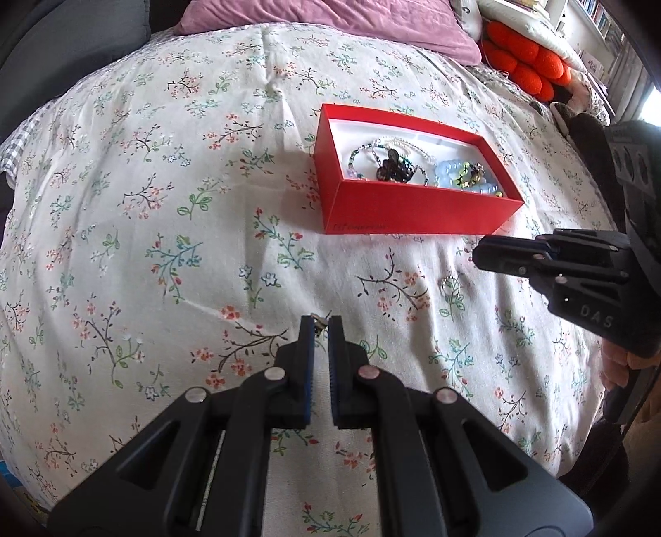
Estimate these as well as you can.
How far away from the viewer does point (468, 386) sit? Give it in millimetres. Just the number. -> 147
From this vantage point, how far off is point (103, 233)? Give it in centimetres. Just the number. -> 15.9
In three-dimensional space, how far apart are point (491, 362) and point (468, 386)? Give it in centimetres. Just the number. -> 3.4
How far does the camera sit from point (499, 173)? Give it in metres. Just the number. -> 0.197
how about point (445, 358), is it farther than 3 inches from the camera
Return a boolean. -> True
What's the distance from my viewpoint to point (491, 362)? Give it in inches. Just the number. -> 6.3
